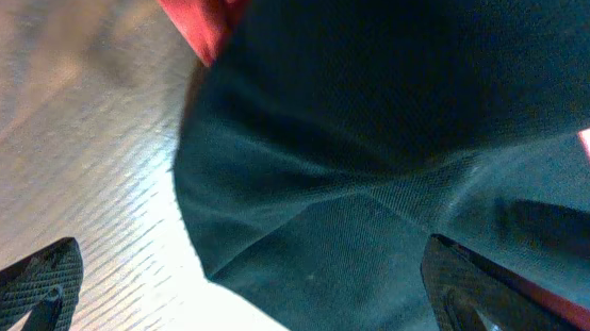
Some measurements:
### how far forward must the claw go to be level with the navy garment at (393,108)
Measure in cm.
3.8 centimeters

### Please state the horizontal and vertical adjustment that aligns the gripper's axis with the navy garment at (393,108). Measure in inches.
Right by 1.9 inches, then up by 1.3 inches

